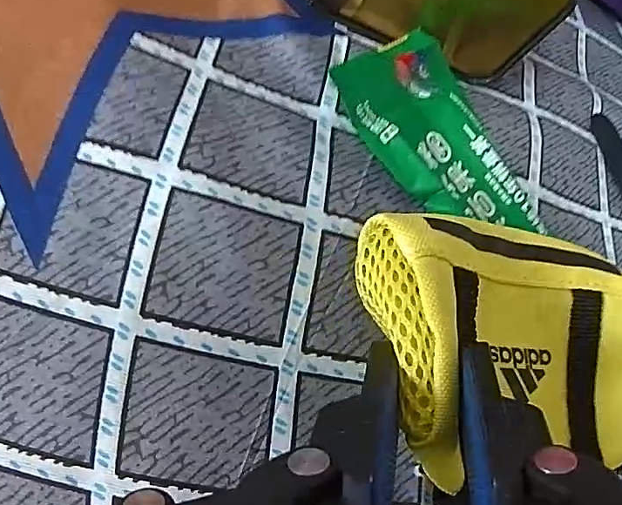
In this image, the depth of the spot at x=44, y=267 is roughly 122 millimetres.
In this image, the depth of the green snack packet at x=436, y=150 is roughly 169 millimetres.
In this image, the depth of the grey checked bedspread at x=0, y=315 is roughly 115 millimetres.
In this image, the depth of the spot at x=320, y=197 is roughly 154 millimetres.
